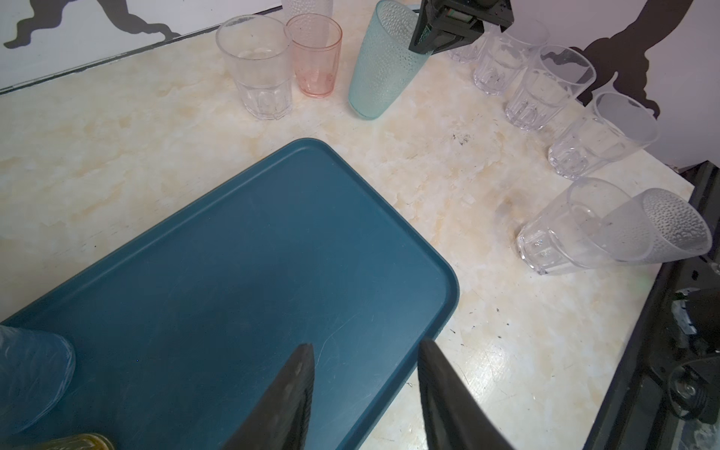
Prompt: Do I correct left or right to get aligned with the tray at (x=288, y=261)?
Response: left

Prompt: How far from the camera would you say the tray is (m)?
Response: 0.267

